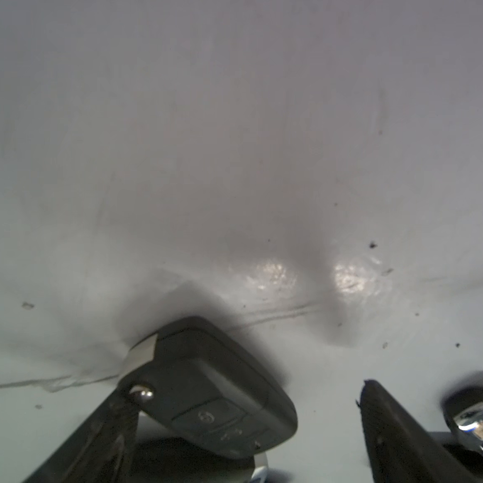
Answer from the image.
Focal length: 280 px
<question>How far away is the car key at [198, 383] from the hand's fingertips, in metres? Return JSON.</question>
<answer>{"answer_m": 0.023}</answer>
